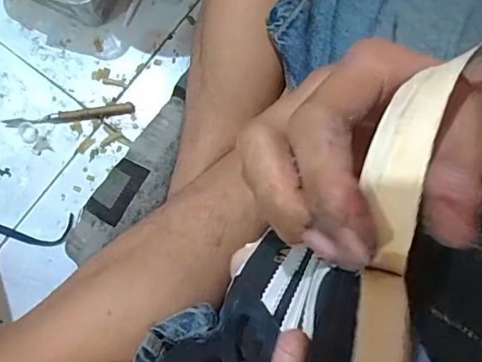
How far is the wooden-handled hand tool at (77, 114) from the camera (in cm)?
55.8
